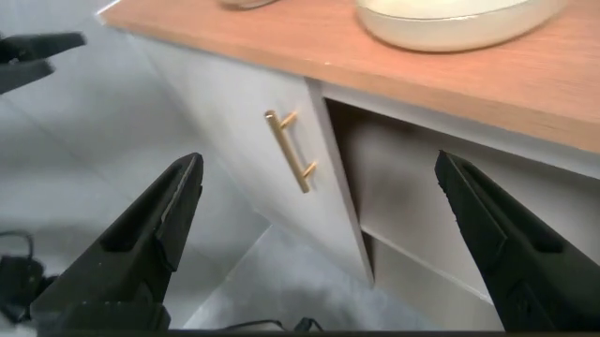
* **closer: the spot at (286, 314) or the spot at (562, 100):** spot at (562, 100)
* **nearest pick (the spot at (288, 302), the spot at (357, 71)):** spot at (357, 71)
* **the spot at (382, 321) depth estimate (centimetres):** 79
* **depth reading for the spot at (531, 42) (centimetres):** 18
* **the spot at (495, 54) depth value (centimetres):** 19
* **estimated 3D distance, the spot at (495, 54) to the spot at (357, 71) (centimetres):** 9
